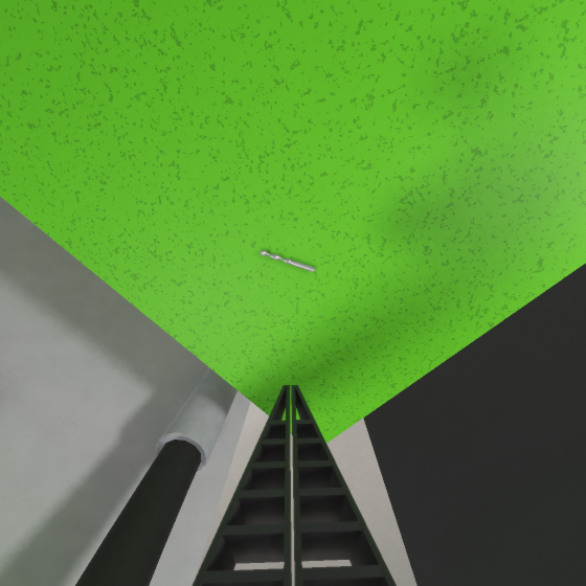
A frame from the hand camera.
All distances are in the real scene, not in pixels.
Euclidean the spot at pixel (425, 75)–the spot at pixel (423, 432)	641 mm
closest to lens, the spot at pixel (425, 75) or the spot at pixel (423, 432)	the spot at pixel (425, 75)
line length the spot at pixel (411, 1) to the spot at pixel (553, 403)	613 mm
the spot at pixel (10, 126) vs the spot at pixel (411, 1) farther	the spot at pixel (10, 126)
distance from camera to the spot at pixel (361, 390)	327 mm
